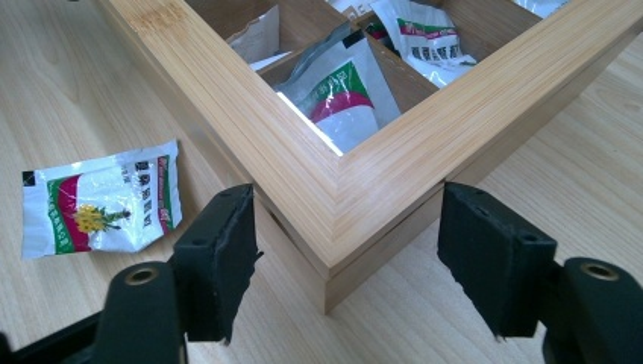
Q: How far would I have to move to get from point <84, 276> to point <18, 81> in a straight line in centimeters? Just the number.
A: 16.8
Q: Now determine: point <381, 325> or point <625, 50>, which is farther from the camera?
A: point <625, 50>
Q: So how much further back is point <137, 90> than point <266, 194>, then in centimeters? Just the number.
A: 12.2
Q: What's the distance from my viewpoint to point <84, 276> in centimeters? Just the number.
A: 17.0
Q: I need to know which is nearer the camera, point <476, 152> or point <18, 81>.
A: point <476, 152>
